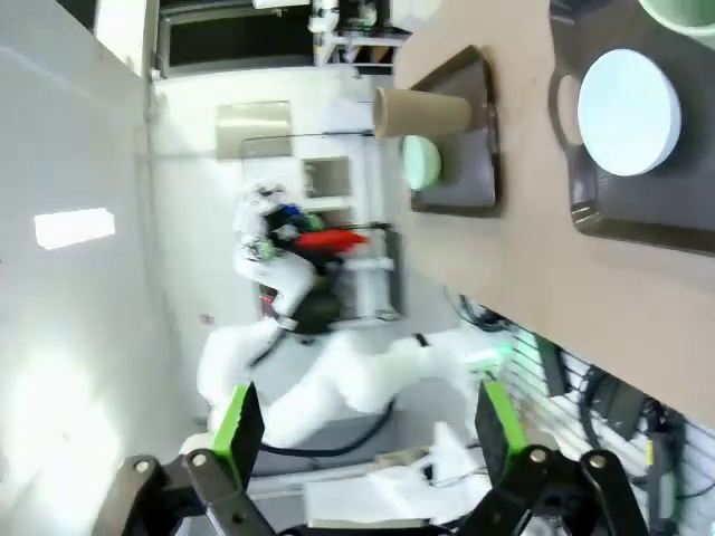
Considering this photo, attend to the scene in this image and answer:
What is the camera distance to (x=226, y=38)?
3.633 m

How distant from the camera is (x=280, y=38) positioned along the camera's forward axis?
12.351 ft

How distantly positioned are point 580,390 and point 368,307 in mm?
3945

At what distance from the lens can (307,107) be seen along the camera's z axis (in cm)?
404.8

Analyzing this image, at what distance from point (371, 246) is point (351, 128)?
1297 mm

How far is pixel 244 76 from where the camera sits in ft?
12.529

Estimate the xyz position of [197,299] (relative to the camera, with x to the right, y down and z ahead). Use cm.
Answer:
(-182.8, 23.8, 421.6)

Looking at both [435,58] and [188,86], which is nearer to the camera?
[435,58]

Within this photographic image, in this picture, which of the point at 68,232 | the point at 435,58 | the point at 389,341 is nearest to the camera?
the point at 435,58

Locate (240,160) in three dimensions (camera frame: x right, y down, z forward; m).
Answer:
(-1.286, -1.242, 4.015)

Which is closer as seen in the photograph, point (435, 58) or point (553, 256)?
point (553, 256)

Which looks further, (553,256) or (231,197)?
(231,197)

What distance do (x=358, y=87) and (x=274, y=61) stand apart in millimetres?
958

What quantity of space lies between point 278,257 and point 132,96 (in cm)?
359.3

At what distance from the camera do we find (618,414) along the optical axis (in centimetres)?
52.9

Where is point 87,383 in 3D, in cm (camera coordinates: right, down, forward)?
(-194.9, 74.6, 234.0)

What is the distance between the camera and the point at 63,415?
1.958 meters

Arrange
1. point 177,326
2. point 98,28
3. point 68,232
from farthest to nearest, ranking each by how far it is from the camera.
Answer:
point 177,326
point 98,28
point 68,232

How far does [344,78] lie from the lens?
405.1 centimetres

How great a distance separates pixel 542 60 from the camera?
441 millimetres

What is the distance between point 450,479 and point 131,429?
2850 mm

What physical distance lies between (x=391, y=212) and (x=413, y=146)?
340.4 cm

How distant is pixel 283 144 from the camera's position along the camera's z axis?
13.377 feet
